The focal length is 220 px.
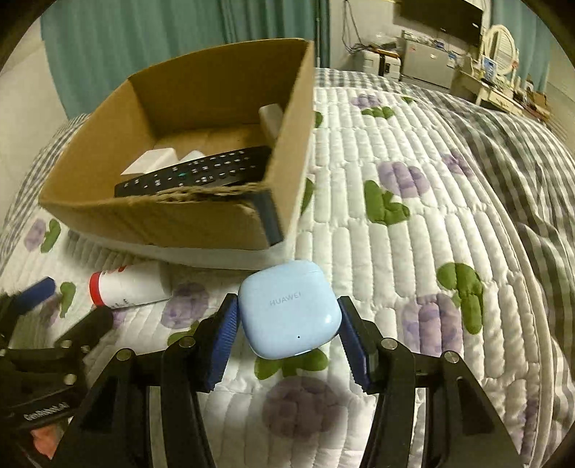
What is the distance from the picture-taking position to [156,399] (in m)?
0.111

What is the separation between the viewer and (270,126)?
0.195m

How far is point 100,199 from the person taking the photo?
0.593 ft

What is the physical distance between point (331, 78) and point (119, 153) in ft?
1.134

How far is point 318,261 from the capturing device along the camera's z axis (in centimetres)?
16.7

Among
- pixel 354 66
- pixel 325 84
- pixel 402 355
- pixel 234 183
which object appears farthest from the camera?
pixel 354 66

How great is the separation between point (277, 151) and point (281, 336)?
0.076 metres

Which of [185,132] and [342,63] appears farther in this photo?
[342,63]

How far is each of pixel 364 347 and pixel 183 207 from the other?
0.087 m

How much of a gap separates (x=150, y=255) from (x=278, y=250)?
0.328ft

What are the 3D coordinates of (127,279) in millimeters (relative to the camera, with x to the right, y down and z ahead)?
(-132, 36, 149)

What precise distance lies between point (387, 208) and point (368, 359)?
5.00 inches

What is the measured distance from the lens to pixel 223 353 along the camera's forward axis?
0.078 m

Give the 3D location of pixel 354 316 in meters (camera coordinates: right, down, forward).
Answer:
(0.030, 0.036, 0.091)

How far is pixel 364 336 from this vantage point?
76mm

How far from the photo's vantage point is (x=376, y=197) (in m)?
0.172

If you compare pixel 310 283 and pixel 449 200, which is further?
pixel 449 200

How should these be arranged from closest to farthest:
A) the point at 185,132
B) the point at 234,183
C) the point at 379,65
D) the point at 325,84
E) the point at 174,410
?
1. the point at 174,410
2. the point at 234,183
3. the point at 185,132
4. the point at 325,84
5. the point at 379,65

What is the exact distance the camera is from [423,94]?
28.5 centimetres

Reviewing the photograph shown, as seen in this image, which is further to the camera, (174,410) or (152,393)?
(152,393)

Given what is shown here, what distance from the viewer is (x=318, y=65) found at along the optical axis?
155.0cm

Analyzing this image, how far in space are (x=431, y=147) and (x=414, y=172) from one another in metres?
0.052

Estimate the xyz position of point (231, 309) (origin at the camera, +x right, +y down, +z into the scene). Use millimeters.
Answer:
(-26, 35, 97)
